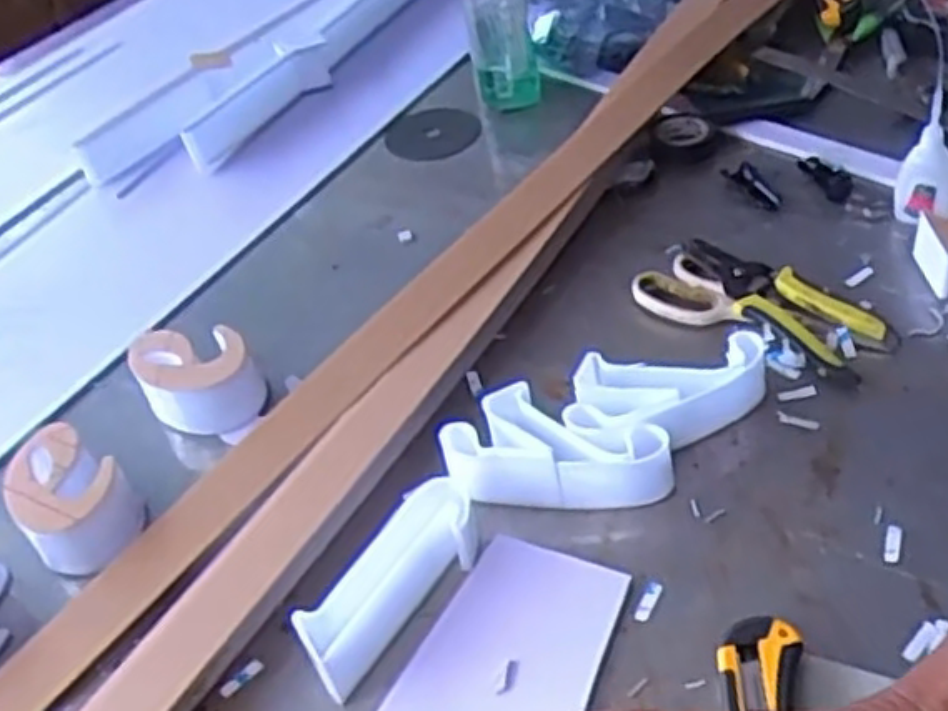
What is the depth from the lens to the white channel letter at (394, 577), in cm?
58.6
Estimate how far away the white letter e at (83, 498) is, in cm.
65.8
